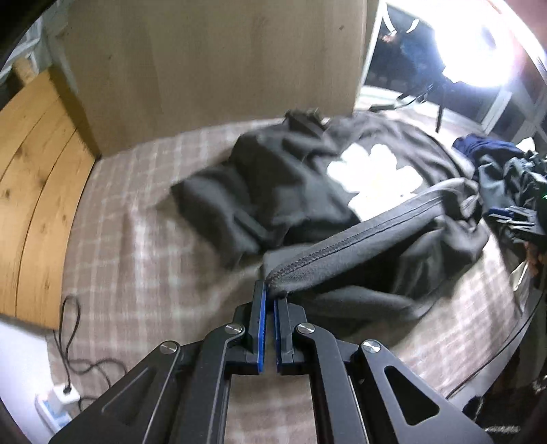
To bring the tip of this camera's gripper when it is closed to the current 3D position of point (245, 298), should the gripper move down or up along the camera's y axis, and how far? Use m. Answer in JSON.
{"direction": "down", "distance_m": 0.034}

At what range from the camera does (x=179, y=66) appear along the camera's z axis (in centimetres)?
23.8

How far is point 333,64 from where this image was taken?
0.294 metres

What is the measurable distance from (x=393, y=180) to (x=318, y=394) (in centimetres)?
34.0

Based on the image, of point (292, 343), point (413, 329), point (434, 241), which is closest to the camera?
point (292, 343)

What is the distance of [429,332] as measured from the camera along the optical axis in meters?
0.188

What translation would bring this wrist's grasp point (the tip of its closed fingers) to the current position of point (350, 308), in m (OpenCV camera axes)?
(0.061, 0.023, 0.014)

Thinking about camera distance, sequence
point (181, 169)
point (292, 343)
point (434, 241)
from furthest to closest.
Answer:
point (181, 169) > point (434, 241) > point (292, 343)

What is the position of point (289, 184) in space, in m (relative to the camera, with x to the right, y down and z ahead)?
(0.022, -0.054, 0.235)

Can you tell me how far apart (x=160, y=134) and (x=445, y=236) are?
1.472 feet

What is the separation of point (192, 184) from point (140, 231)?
0.095 metres

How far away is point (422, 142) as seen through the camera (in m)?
0.330

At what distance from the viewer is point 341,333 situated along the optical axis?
0.620ft

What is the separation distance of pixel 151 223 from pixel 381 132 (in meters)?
0.435

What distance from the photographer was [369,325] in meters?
0.195

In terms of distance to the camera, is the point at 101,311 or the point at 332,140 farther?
the point at 332,140

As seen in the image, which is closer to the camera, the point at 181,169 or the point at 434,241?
the point at 434,241

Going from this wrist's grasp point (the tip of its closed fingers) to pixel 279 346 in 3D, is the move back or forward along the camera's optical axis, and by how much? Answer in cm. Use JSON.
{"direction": "back", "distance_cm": 5.8}

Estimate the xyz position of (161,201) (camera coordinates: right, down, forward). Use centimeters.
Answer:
(-15.1, -4.3, 26.4)

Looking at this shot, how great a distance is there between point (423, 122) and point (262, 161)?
54.3cm

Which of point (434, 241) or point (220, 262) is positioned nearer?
point (434, 241)

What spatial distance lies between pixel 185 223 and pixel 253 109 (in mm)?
253

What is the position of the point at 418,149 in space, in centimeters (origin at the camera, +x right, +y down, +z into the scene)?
(30.4, -17.1, 32.9)

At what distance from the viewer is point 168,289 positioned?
21.1 centimetres

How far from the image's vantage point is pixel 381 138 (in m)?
0.338

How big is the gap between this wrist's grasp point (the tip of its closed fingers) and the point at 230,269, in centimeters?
10.3

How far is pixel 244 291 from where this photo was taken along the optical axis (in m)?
0.214
